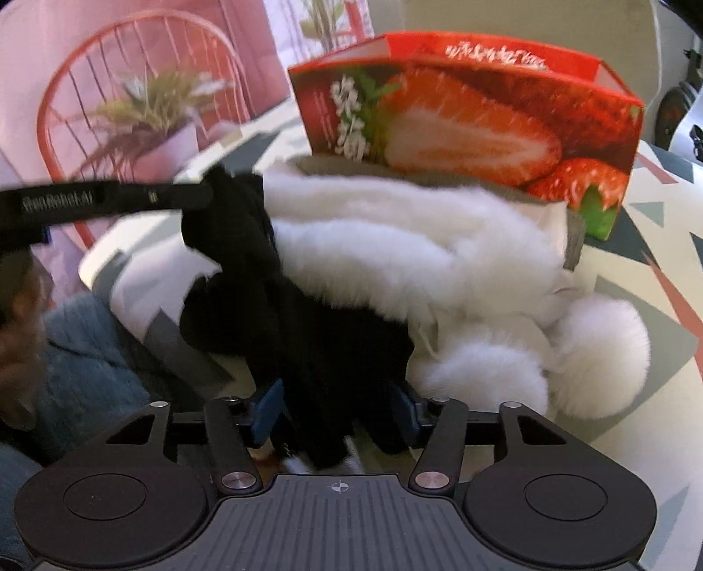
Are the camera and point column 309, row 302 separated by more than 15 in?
no
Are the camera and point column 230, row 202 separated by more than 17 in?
no
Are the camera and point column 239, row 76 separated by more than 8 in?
yes
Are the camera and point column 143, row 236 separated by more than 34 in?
no
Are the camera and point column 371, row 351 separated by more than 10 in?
no
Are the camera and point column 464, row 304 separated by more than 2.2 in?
yes
